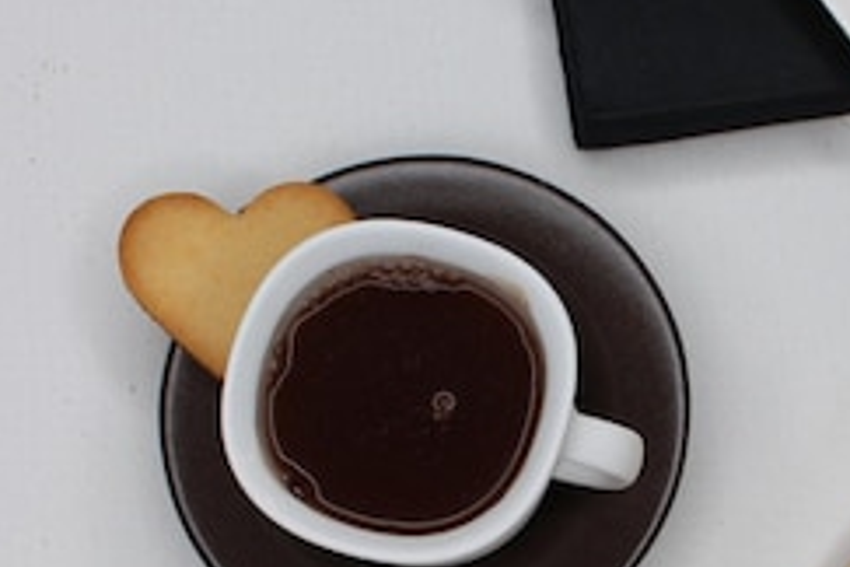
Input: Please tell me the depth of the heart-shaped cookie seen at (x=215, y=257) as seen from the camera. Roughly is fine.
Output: 81cm
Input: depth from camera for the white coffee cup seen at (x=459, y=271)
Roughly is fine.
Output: 78cm
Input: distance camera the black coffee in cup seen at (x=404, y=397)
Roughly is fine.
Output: 79cm
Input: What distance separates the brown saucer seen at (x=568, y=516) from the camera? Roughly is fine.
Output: 81cm
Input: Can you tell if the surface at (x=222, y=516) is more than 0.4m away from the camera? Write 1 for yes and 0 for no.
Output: 1
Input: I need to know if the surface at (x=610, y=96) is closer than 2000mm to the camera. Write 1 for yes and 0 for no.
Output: 1
